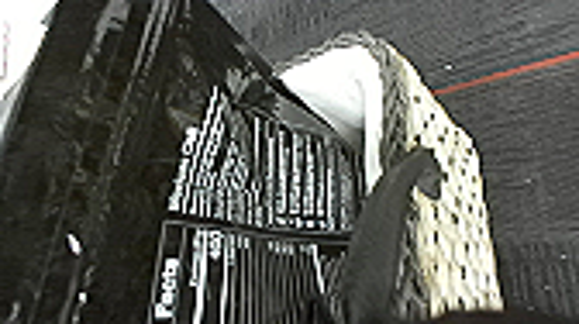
Tell me how far into the scene the spot at pixel (563, 146) sits, measured from the camera. I need it in meters.
Answer: 0.41 m
distance from camera to the spot at pixel (487, 63)? I need it in meters.
Answer: 0.46 m
hey which is further back, the spot at pixel (294, 36) or the spot at pixel (494, 46)
Answer: the spot at pixel (294, 36)
Distance of the spot at pixel (491, 101) from camera < 1 m?
Answer: yes
In this picture, how far from the camera is the spot at pixel (301, 25)? I need it in meters.
Answer: 0.70 m
